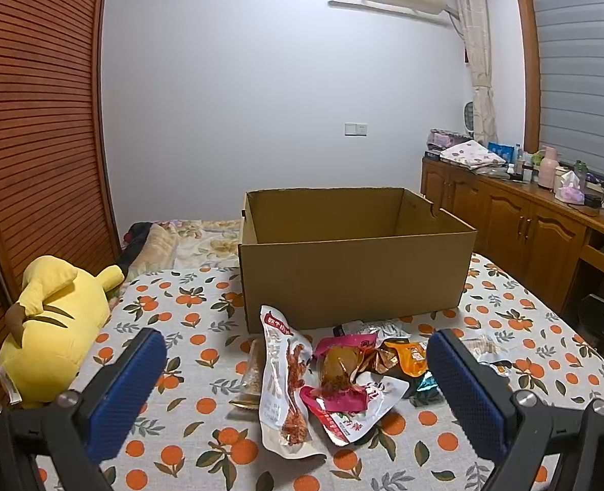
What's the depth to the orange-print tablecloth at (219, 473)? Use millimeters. The camera is 202 millimeters from the orange-print tablecloth at (219, 473).
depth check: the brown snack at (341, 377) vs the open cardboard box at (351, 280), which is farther Probably the open cardboard box.
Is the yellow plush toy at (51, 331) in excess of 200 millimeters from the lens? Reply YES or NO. YES.
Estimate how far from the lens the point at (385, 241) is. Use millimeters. The depth is 351 millimeters.
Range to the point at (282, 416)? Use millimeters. Somewhere near 229 millimeters.
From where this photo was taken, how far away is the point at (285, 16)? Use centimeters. Somewhere near 177.0 centimeters.
